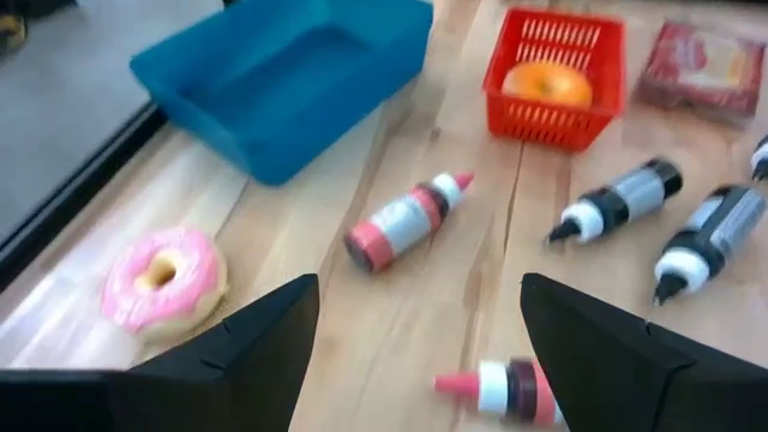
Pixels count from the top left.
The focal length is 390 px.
Query: Please provide the x, y, z coordinates, in meters, of the nozzle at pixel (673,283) in a frame centered at the closed fingertips of the gripper and aligned with the camera (x right, y down, z forward).
Result: (0.180, 0.024, 0.146)
